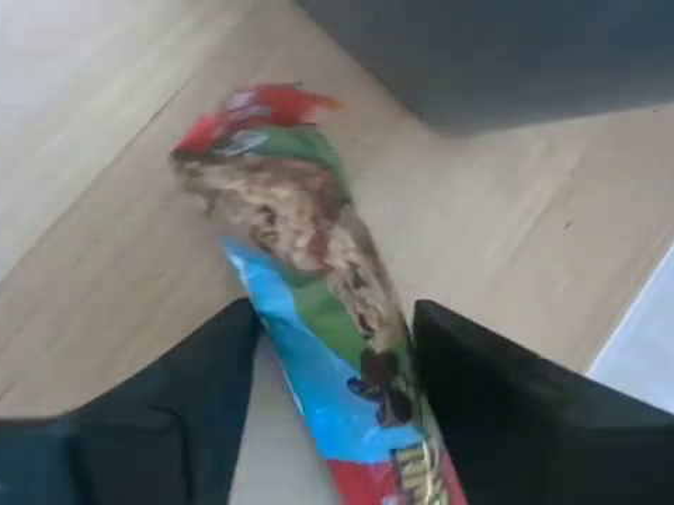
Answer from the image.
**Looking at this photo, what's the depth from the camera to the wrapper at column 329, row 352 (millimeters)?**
90 mm.

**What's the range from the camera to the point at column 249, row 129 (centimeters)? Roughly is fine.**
9 cm.

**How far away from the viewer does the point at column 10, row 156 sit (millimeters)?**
84 mm.

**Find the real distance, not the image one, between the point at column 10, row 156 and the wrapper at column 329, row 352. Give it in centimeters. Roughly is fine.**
7 cm.

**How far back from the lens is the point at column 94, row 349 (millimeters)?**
91 mm.

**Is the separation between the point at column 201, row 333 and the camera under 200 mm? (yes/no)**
Yes.

